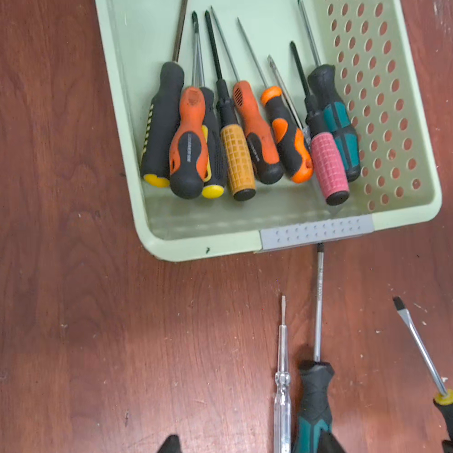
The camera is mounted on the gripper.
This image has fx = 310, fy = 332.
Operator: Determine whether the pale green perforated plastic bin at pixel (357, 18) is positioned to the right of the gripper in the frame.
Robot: yes
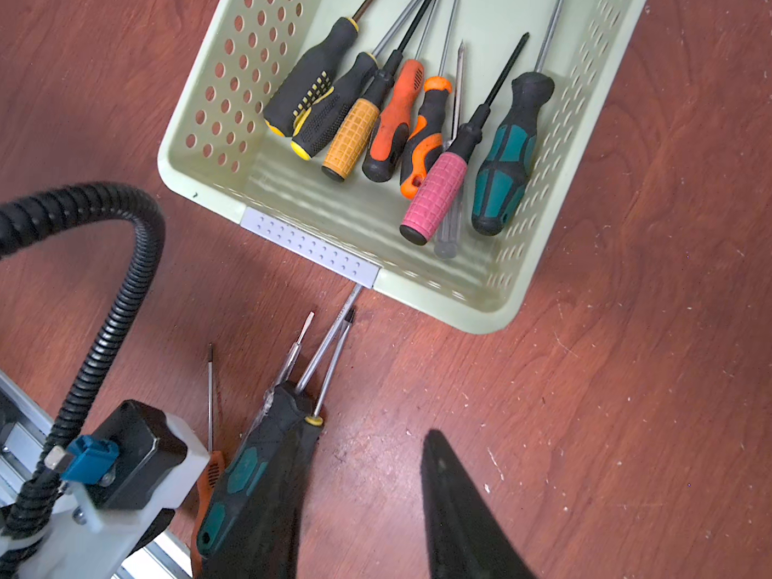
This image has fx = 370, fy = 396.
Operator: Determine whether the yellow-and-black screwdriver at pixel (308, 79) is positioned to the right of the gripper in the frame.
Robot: no
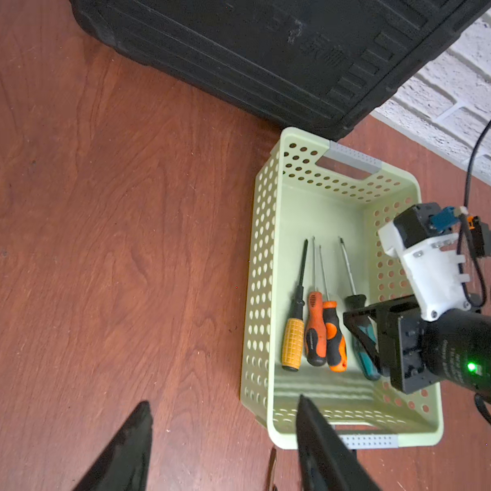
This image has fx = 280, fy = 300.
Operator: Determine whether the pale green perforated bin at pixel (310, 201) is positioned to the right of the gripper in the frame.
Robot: yes
